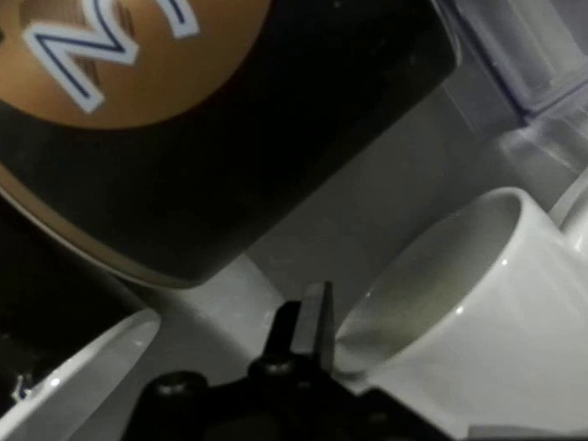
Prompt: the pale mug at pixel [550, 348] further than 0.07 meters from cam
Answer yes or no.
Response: Yes.

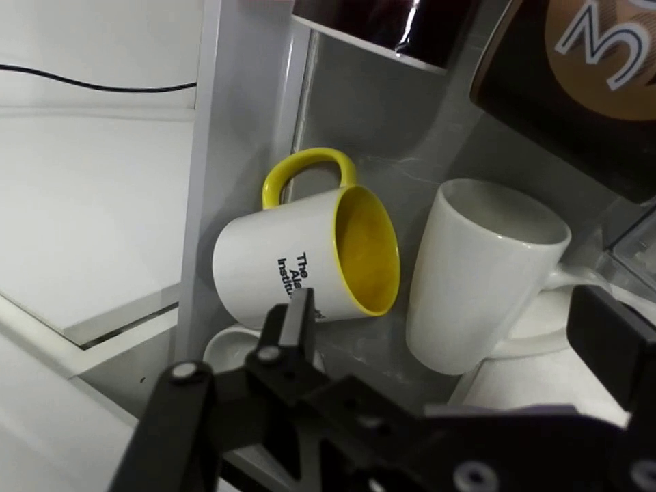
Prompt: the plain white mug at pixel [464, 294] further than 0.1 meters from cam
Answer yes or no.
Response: Yes.

